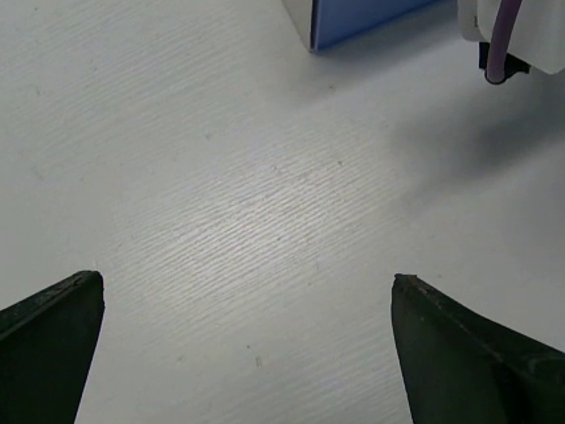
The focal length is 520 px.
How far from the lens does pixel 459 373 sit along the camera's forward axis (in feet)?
0.320

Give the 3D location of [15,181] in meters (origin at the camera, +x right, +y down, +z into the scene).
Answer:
(-0.182, -0.021, 0.346)

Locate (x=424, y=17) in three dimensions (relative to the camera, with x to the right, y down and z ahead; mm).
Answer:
(98, -136, 369)

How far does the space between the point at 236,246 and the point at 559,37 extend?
20.7cm

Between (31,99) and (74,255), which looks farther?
(31,99)

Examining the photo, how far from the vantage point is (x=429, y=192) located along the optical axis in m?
0.340

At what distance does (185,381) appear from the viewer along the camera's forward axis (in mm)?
315

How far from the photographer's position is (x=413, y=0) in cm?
35.6

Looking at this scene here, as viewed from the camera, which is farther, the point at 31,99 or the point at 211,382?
the point at 31,99

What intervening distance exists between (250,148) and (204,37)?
3.54 inches

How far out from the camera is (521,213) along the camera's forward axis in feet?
1.102

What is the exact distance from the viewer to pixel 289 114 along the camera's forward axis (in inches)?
13.93

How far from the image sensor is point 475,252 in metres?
0.331

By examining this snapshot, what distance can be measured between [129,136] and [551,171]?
0.918ft

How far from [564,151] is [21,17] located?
0.390 metres

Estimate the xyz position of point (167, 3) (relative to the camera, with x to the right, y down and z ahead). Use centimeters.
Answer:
(-8.3, -15.1, 37.5)

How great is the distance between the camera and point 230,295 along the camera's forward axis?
0.327m

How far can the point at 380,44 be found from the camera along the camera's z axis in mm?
365

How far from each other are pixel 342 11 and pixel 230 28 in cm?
8.5

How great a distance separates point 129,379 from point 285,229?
0.445ft

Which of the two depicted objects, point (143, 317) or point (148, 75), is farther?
point (148, 75)
